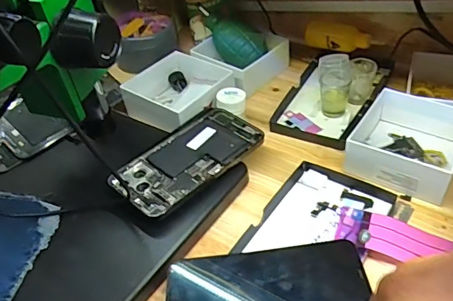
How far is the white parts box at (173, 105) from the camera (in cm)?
56.7
